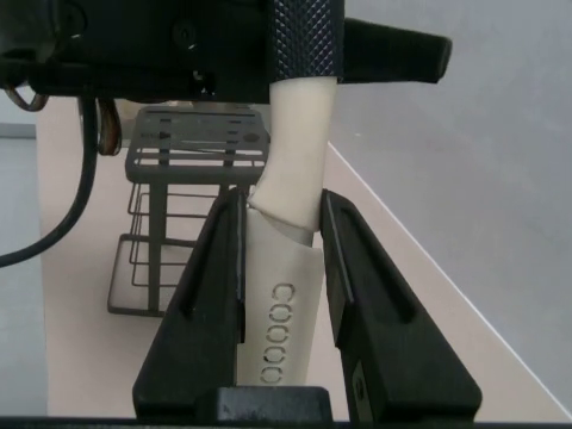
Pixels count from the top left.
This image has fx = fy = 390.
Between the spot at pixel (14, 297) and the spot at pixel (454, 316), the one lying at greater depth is the spot at pixel (14, 297).
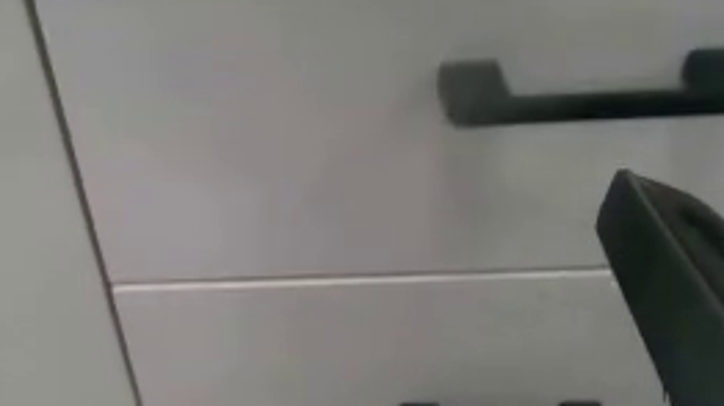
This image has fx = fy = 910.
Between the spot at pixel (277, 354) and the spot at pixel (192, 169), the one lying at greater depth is the spot at pixel (277, 354).
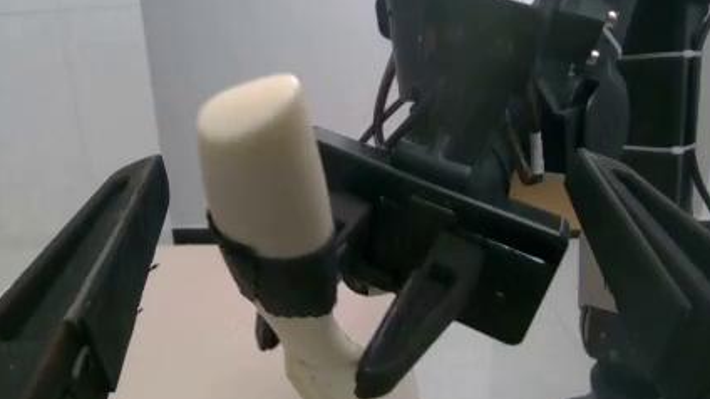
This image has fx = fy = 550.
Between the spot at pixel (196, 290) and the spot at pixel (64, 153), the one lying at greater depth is the spot at pixel (64, 153).
